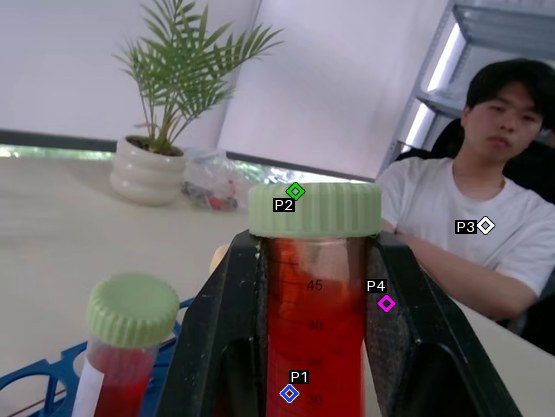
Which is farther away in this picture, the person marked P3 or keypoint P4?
the person marked P3
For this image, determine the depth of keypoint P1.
around 9 cm
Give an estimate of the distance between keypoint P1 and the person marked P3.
around 89 cm
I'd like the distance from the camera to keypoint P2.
around 8 cm
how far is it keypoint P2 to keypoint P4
around 3 cm
